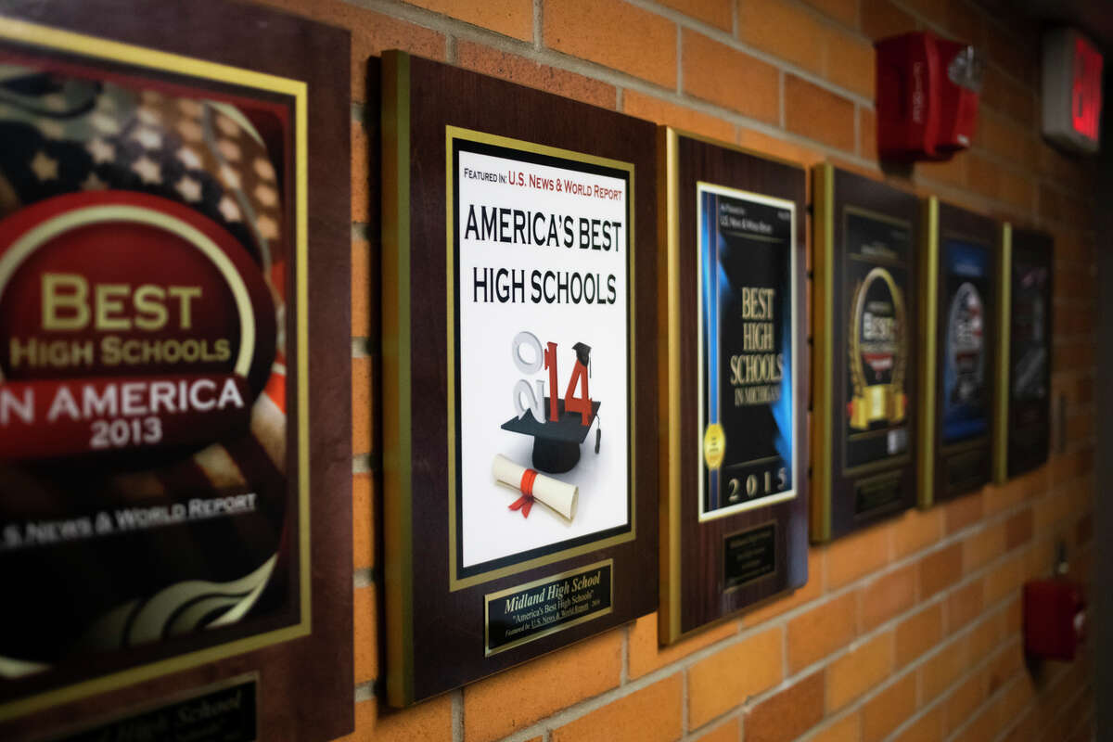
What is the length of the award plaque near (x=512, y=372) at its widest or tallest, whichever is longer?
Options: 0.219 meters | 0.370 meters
0.370 meters

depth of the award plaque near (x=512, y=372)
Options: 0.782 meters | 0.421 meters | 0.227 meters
0.782 meters

